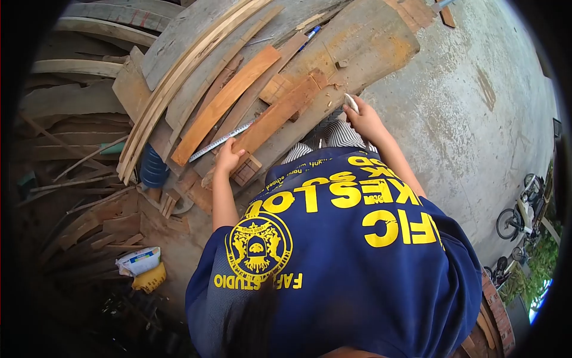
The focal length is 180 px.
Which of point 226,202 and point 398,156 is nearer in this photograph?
point 398,156

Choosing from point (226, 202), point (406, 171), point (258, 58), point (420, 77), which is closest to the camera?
point (406, 171)

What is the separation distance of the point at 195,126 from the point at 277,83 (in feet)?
1.046

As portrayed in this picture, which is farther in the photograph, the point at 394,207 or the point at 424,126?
the point at 424,126

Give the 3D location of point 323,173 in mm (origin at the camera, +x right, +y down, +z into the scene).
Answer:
(55, -10, 281)

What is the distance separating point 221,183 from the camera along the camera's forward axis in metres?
0.476

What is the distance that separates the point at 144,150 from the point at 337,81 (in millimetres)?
1429

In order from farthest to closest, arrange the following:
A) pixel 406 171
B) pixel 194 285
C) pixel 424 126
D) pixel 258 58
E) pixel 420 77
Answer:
1. pixel 424 126
2. pixel 420 77
3. pixel 258 58
4. pixel 406 171
5. pixel 194 285

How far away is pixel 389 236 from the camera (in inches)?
6.13

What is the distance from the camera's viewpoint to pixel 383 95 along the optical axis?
1124 mm

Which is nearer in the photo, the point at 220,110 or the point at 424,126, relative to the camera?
the point at 220,110

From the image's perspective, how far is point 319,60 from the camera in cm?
53.0

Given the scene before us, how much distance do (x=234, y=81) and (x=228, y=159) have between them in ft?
0.900

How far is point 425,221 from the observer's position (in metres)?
0.162

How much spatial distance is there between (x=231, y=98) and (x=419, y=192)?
0.602 m

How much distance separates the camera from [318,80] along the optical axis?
498 millimetres

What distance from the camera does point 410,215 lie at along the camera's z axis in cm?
16.7

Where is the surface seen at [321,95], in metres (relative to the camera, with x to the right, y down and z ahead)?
(0.119, -0.293, 0.586)

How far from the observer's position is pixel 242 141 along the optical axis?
1.823ft

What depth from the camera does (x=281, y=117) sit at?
540mm

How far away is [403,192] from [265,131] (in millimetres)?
460

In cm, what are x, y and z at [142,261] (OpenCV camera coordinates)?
(-199.5, 111.5, 172.6)

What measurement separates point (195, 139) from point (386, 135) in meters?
0.593
